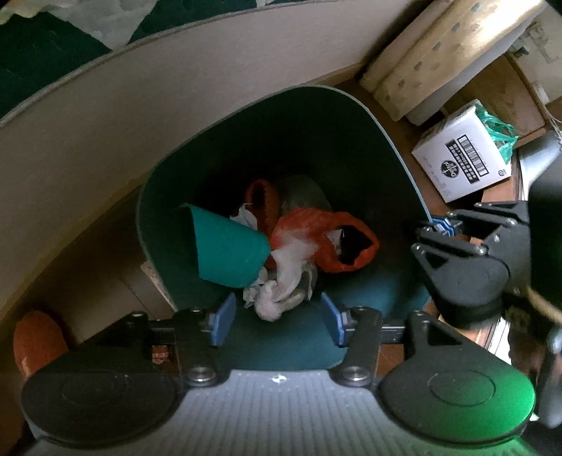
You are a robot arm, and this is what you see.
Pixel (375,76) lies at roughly 55.8 cm from the camera.
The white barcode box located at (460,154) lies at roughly 52.3 cm from the camera.
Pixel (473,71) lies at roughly 41.3 cm from the camera.
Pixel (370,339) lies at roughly 7.9 cm from the camera.
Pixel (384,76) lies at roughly 54.1 cm from the camera.
